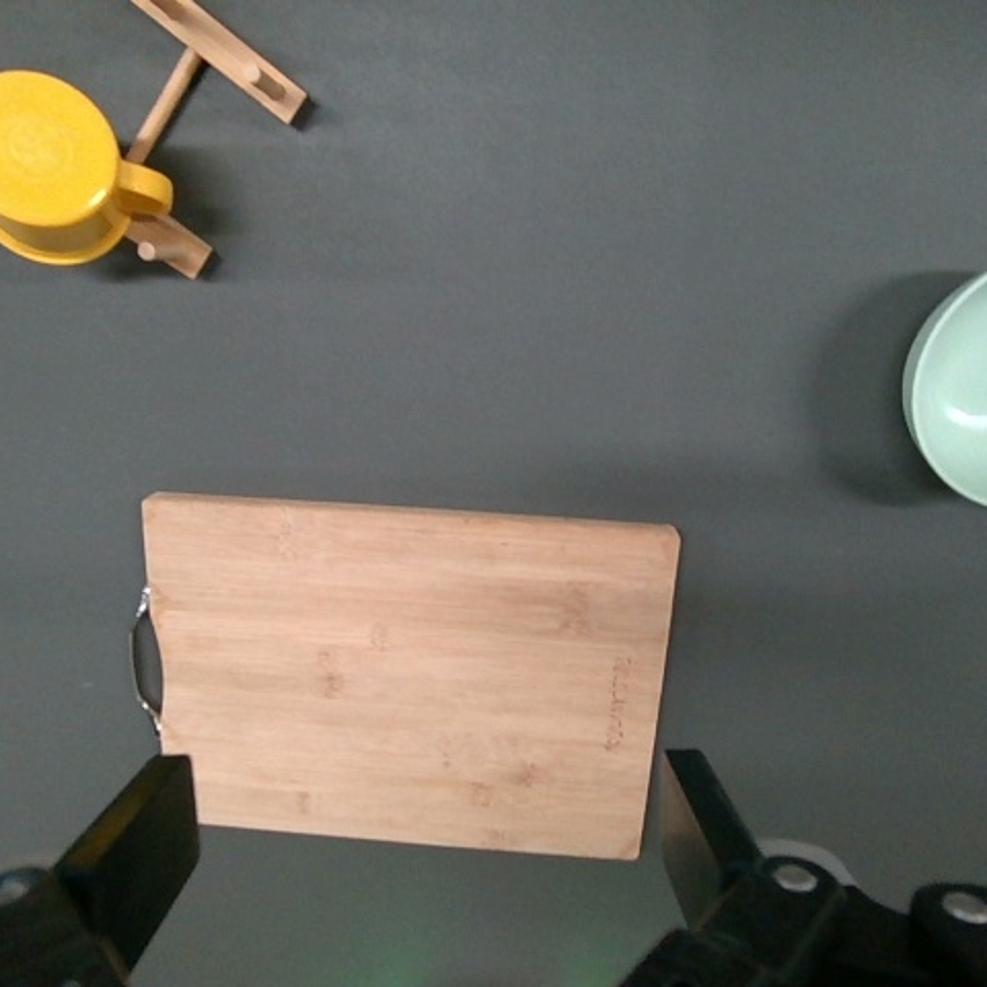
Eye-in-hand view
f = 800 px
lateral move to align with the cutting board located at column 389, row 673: left by 49 millimeters
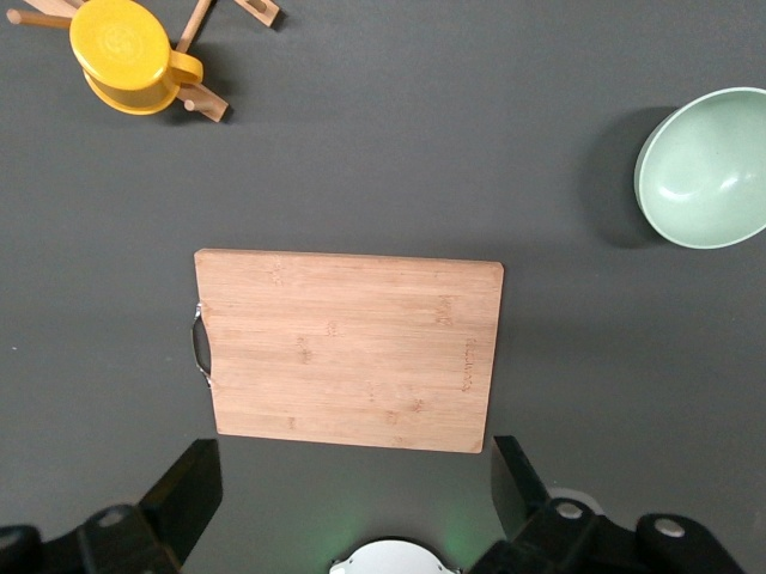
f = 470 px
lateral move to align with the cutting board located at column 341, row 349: left by 41 millimeters
